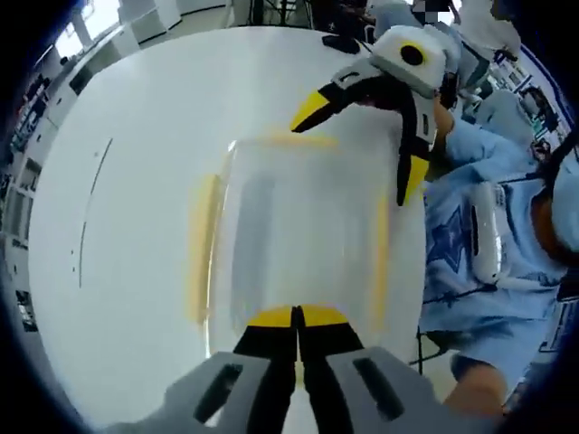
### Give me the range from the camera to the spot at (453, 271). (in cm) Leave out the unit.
21.7

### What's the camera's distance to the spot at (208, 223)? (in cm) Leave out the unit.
12.8

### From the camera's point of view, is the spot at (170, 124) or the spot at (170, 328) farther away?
spot at (170, 124)

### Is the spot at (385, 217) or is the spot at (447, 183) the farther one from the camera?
spot at (447, 183)

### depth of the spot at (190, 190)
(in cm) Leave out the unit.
21.4

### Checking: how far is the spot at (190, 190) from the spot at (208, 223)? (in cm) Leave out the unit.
11.6

